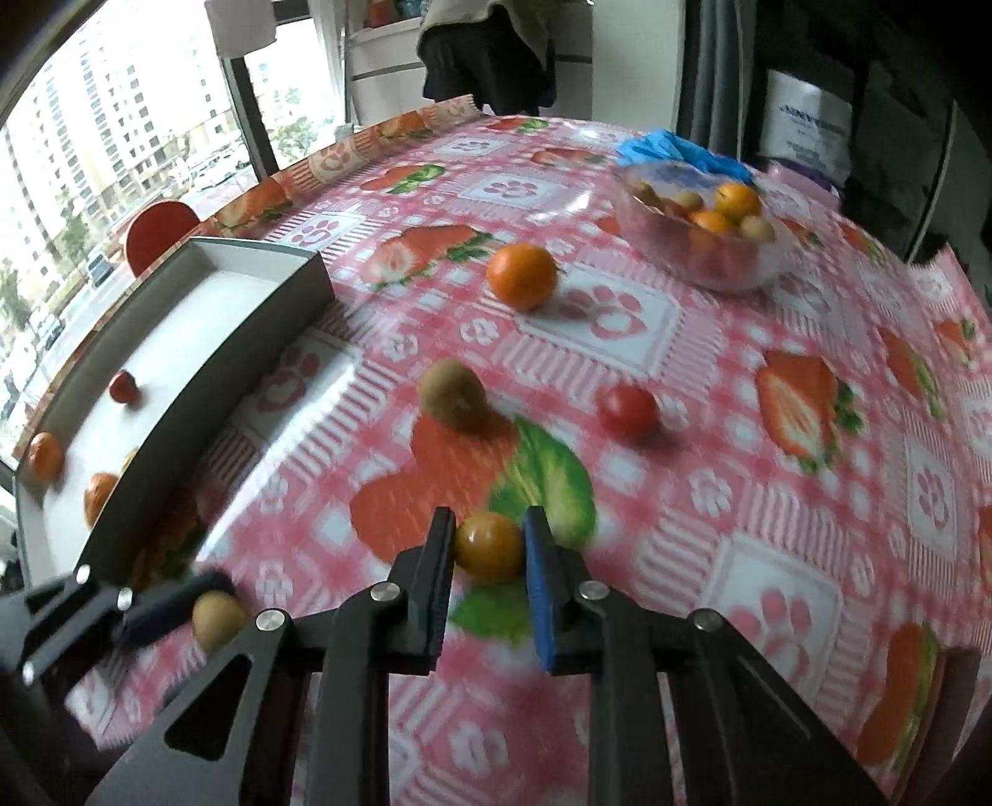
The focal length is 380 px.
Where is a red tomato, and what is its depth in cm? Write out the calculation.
Pixel: (628, 412)
Endpoints: (620, 382), (635, 441)
Size in pixels = √((635 − 620)² + (441 − 382)²) = 61 px
Physical size ≈ 2.3 cm
Distance from the camera = focal length × physical size ÷ size in pixels = 380 × 2.3 ÷ 61 = 14.3 cm
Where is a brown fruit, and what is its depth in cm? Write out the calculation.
Pixel: (449, 390)
Endpoints: (421, 375), (487, 412)
Size in pixels = √((487 − 421)² + (412 − 375)²) = 76 px
Physical size ≈ 3.0 cm
Distance from the camera = focal length × physical size ÷ size in pixels = 380 × 3.0 ÷ 76 = 15.0 cm
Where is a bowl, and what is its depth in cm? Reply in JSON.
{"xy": [728, 264], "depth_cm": 17.0}
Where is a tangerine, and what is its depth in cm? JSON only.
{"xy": [521, 273], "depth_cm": 17.0}
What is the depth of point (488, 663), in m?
0.10
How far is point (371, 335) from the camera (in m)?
0.19
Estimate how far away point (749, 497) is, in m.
0.12
